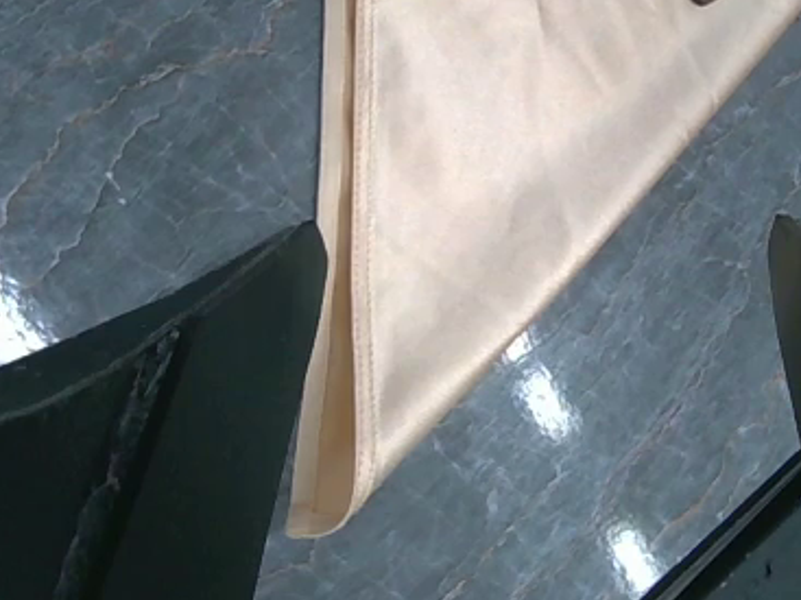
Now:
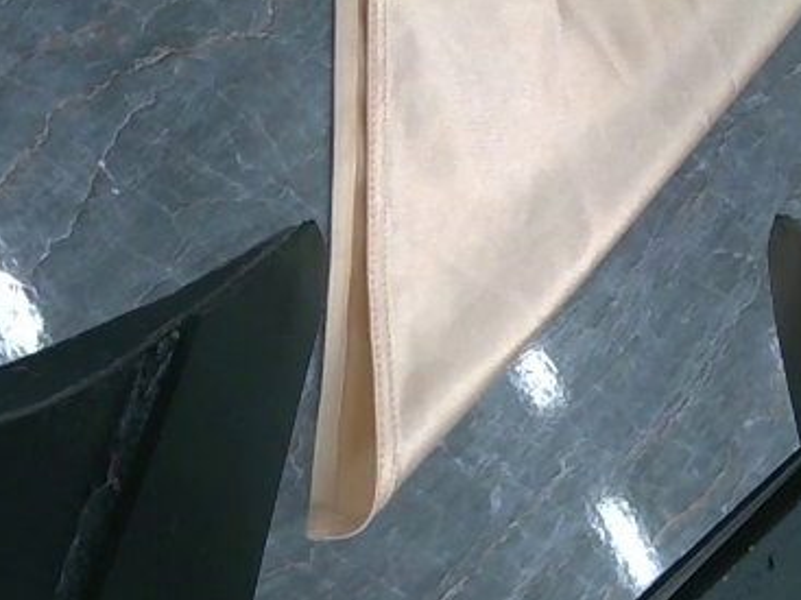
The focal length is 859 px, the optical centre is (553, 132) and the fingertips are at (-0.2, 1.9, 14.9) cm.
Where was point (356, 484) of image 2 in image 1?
[335, 482]
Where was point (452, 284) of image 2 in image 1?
[435, 288]
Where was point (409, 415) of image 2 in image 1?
[388, 414]
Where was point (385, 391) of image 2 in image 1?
[365, 390]
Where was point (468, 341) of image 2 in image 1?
[448, 343]
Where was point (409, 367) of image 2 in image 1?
[390, 367]
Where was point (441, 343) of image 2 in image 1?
[422, 345]
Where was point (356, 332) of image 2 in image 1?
[339, 333]
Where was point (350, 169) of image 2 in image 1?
[336, 174]
